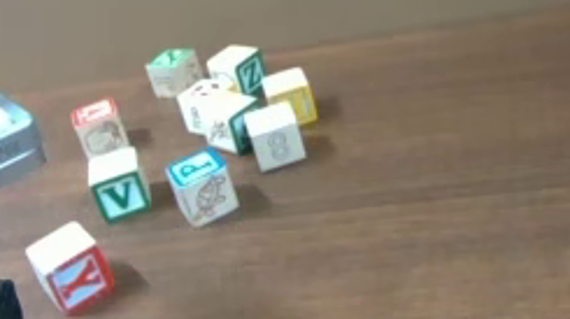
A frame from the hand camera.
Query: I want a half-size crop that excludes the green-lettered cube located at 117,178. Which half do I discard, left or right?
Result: Left
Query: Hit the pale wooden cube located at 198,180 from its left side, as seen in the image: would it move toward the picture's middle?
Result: Yes
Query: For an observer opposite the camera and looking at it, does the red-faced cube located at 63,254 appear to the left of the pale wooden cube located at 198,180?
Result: No
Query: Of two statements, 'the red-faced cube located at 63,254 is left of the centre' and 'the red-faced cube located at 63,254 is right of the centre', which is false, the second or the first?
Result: The second
